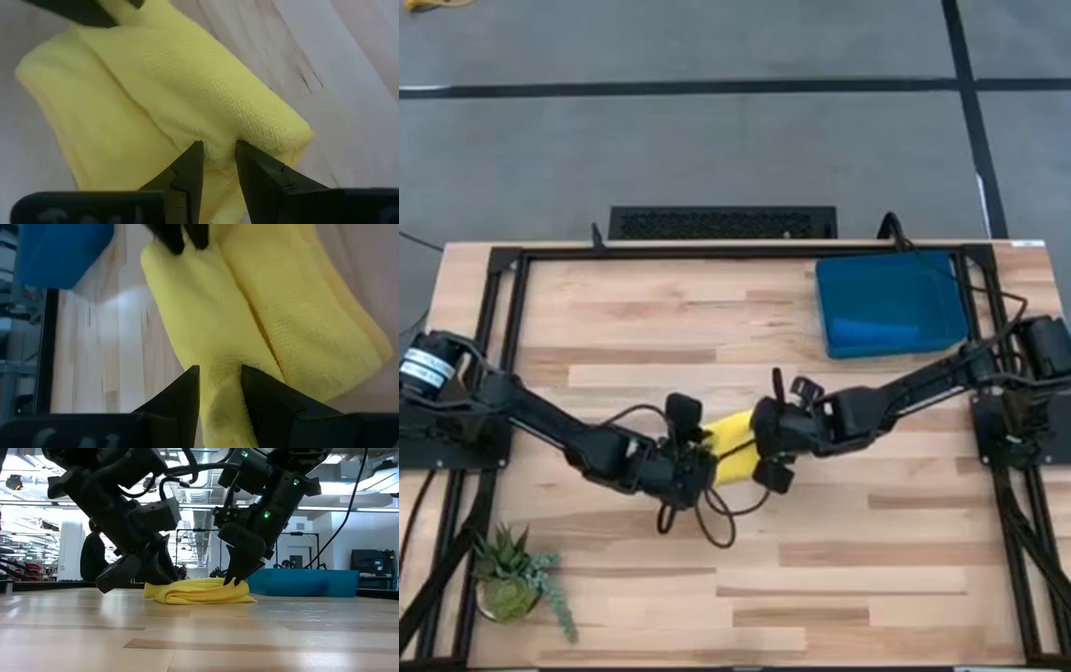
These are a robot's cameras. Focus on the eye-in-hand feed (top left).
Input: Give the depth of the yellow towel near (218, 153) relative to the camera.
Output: 10.7 cm
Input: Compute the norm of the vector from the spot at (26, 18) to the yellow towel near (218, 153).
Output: 16.5 cm
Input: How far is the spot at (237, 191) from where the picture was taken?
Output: 11.2 cm
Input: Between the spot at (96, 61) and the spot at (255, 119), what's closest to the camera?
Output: the spot at (255, 119)
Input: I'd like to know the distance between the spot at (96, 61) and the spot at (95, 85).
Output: 1.5 cm
